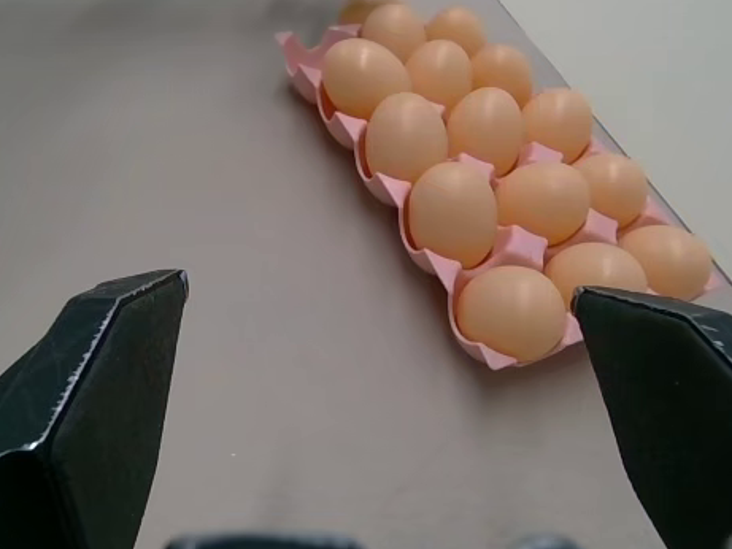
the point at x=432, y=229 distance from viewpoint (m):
0.27
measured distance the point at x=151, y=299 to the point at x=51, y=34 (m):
0.34
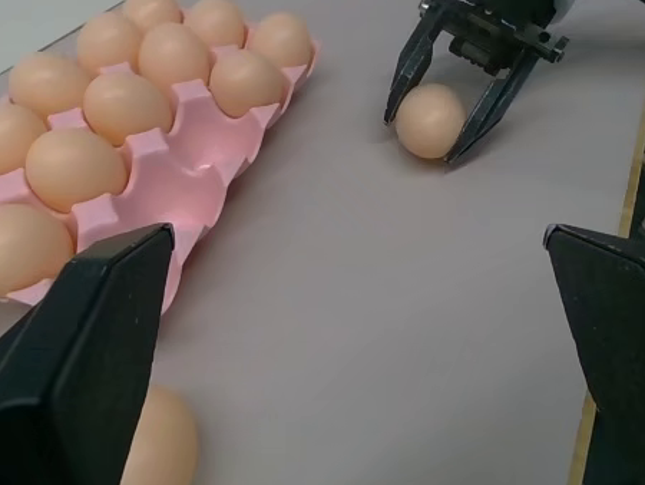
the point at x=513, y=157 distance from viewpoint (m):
0.32
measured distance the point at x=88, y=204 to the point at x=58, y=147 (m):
0.03
